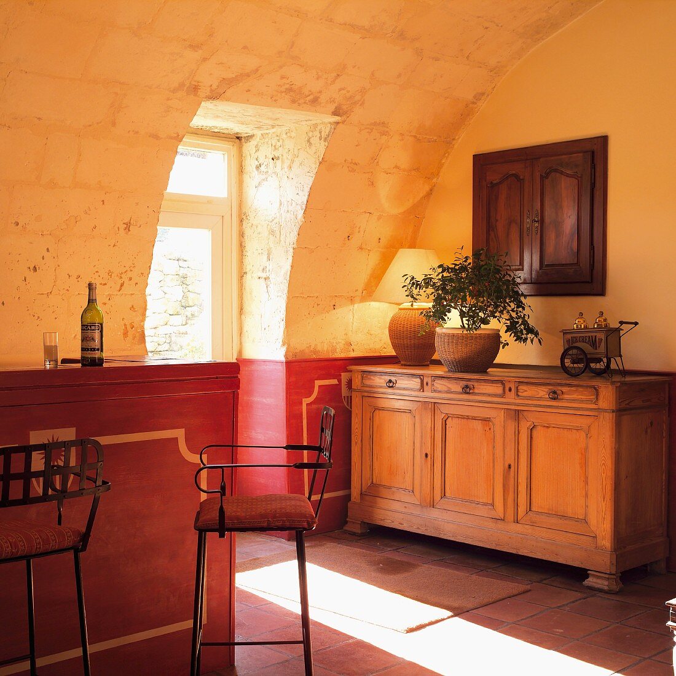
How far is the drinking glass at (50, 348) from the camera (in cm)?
341.6
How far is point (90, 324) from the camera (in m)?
3.365
